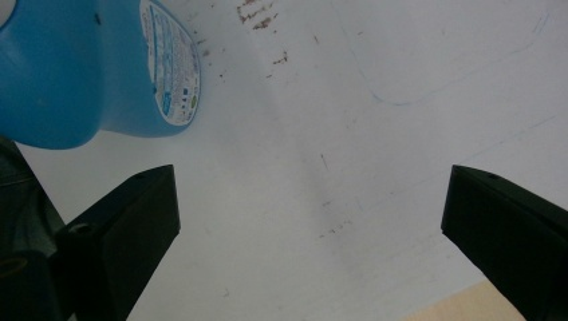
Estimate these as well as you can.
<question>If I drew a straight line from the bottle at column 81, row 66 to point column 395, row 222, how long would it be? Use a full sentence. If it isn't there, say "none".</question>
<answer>The distance from the bottle at column 81, row 66 to point column 395, row 222 is 268 millimeters.</answer>
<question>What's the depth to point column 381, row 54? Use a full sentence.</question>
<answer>In camera coordinates, point column 381, row 54 has a depth of 256 millimeters.</answer>
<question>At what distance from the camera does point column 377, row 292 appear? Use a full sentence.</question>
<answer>By my estimate, point column 377, row 292 is 287 millimeters from the camera.</answer>
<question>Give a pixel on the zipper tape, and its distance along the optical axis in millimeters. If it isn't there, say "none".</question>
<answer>none</answer>
